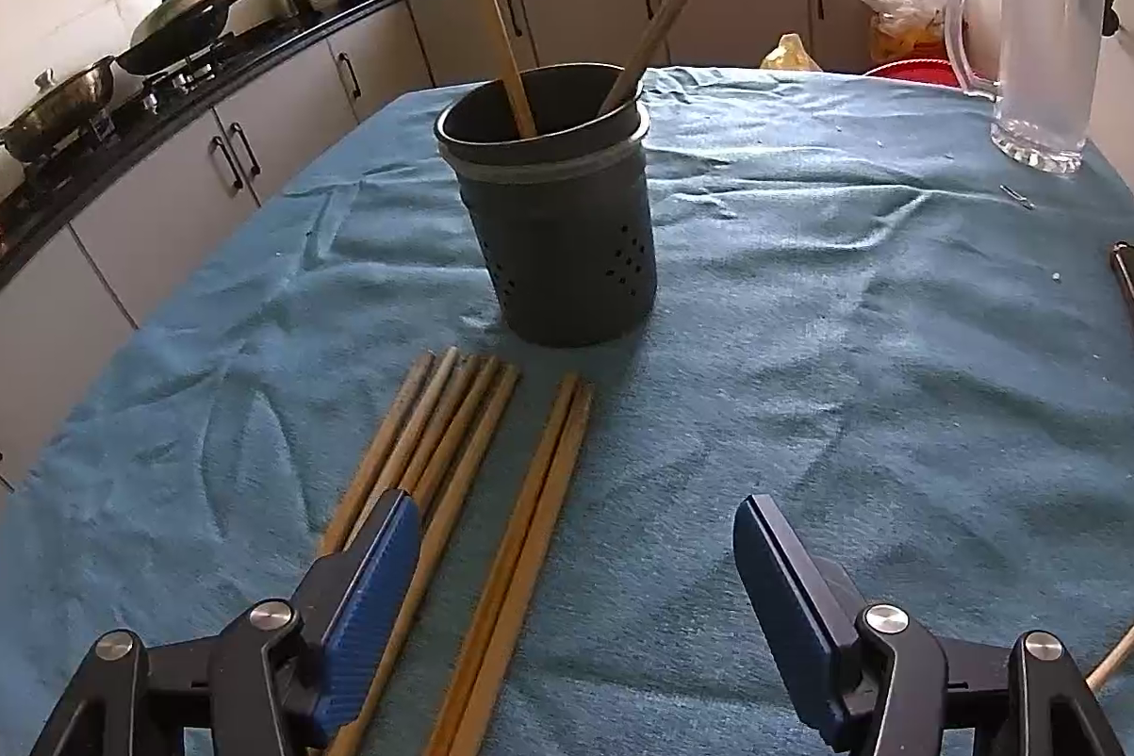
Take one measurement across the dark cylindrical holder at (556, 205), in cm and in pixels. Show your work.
True size ≈ 7.0 cm
Edge pixels: (478, 238), (645, 174)
Apparent size = sqrt((645 - 478)^2 + (238 - 174)^2) = 179 px
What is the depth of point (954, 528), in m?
0.16
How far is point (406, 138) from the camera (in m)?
0.50
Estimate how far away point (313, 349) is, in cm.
29.0
